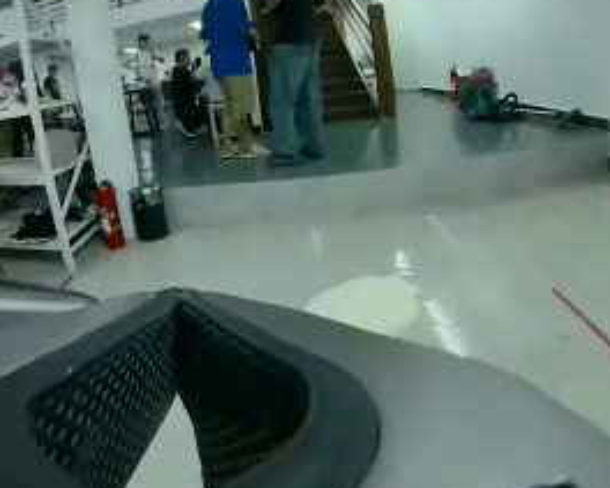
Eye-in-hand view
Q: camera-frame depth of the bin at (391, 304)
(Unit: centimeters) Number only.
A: 97.3
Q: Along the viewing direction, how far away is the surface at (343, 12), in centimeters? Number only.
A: 473.7
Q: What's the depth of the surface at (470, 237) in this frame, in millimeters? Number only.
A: 2014
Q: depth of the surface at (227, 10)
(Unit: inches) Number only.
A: 81.1
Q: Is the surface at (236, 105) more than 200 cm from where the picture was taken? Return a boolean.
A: True
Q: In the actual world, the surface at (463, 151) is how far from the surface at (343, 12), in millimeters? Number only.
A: 3661
